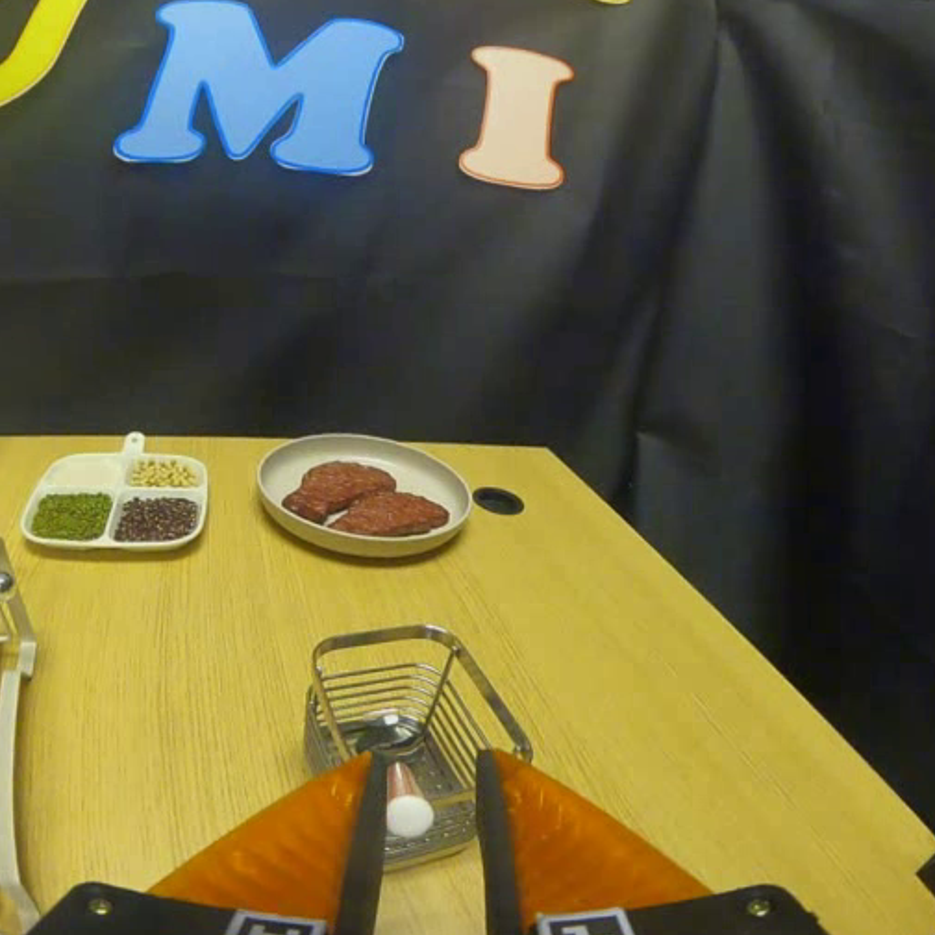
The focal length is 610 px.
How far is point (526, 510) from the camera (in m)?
0.626
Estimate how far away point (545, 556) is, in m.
0.536
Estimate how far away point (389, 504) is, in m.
0.530
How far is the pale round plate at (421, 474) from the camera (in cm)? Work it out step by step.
Physical size ≈ 19.6 cm
Edge pixels: (258, 475), (467, 517)
Apparent size = √((467 − 258)² + (517 − 475)²) = 213 px
Distance from the camera = focal length × physical size ÷ apparent size = 610 × 19.6 ÷ 213 = 56.1 cm
